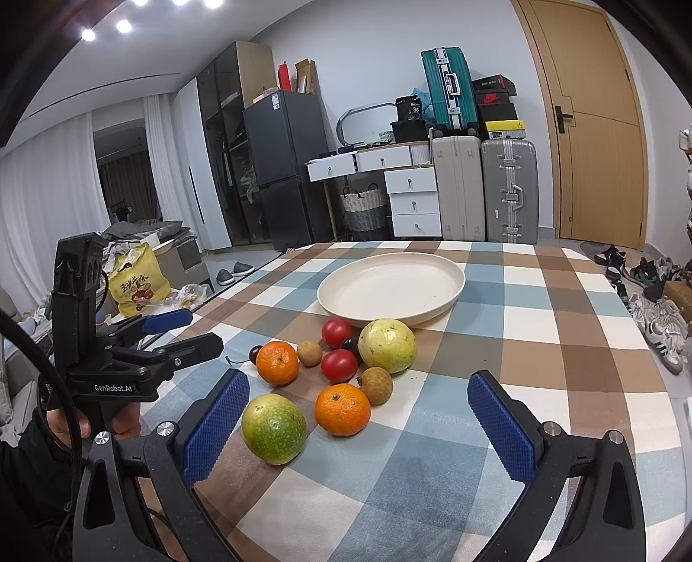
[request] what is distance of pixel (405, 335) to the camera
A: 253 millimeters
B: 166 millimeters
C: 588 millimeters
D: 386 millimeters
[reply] A
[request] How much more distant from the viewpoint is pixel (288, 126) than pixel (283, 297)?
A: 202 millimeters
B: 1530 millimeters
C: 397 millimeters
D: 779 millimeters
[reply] B
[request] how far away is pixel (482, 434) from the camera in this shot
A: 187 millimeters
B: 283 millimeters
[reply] A
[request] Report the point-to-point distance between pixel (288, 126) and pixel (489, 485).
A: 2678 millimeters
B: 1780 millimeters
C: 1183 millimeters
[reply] A
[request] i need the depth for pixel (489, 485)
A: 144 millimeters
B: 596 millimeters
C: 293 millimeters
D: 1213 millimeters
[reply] A
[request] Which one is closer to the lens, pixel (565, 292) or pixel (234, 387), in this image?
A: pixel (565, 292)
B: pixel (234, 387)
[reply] B
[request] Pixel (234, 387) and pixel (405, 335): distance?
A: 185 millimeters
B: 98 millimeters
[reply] A
